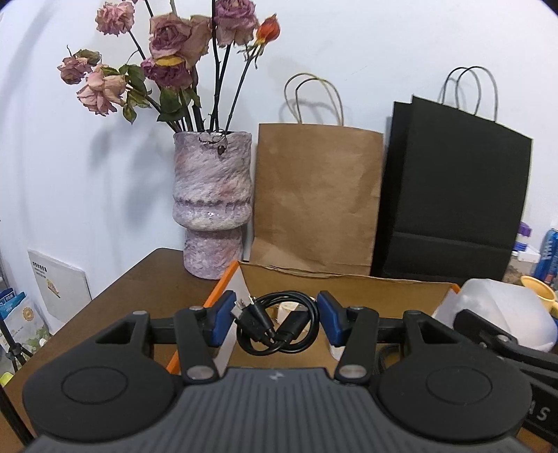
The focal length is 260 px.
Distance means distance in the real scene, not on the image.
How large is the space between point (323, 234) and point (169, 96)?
32.3cm

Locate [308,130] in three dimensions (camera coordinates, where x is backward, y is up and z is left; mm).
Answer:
(-381, 159, -48)

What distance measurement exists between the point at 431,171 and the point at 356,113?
0.169 meters

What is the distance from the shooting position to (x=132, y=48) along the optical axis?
1.322ft

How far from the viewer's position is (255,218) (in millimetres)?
445

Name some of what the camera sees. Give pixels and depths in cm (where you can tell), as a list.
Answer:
- coiled black cable (277,326)
- brown counter (139,289): 37.1 cm
- open box (349,284): 34.1 cm

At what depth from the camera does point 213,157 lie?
34.5 cm

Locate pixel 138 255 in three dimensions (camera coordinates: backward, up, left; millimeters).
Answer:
(-578, -57, 344)

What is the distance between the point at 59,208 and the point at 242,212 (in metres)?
0.637

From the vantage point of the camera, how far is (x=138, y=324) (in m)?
0.082

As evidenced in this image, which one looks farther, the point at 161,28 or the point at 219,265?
the point at 219,265

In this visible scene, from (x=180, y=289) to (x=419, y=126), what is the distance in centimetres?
43.4

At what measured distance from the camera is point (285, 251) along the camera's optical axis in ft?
1.430

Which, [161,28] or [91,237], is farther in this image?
[91,237]

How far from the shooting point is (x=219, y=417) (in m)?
0.044

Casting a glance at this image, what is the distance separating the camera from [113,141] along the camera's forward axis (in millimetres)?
490

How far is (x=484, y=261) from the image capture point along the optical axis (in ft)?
1.091

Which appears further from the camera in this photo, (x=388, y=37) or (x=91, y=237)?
(x=91, y=237)
